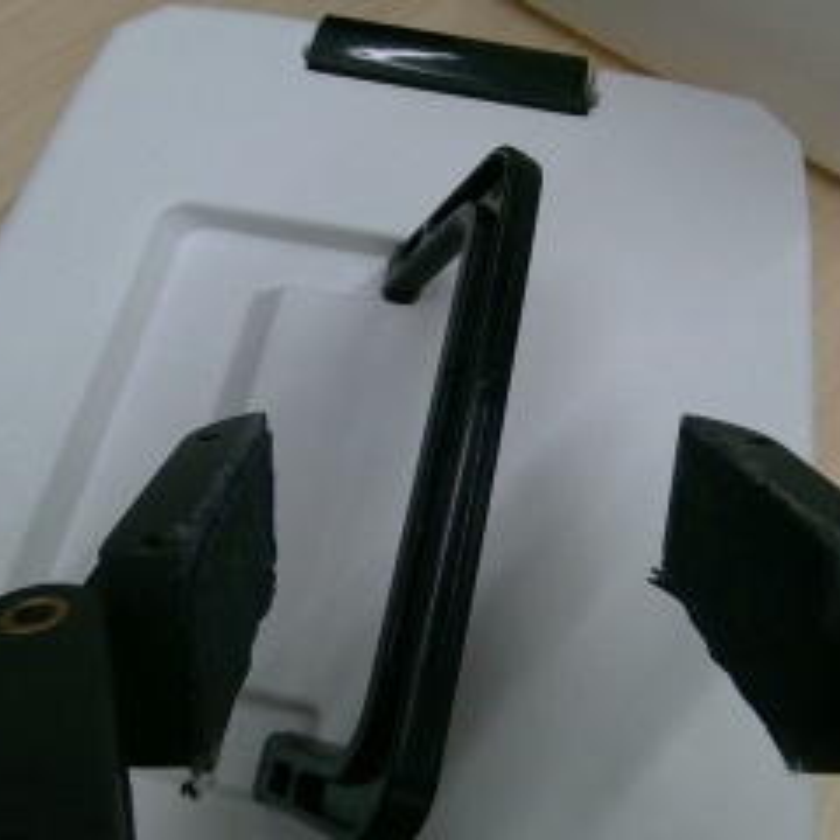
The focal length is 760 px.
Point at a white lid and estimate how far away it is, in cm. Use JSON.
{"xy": [680, 264], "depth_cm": 17.0}
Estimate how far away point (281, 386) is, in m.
0.155
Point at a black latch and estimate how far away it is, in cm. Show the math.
Pixel: (453, 61)
Opposite edges: (311, 40), (594, 89)
Size in pixels = sqrt((594 - 311)^2 + (89 - 40)^2) = 287 px
Real size ≈ 7.1 cm
Depth = focal length * real size / size in pixels = 760 * 7.1 / 287 = 18.8 cm
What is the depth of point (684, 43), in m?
0.201
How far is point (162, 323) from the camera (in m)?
0.165
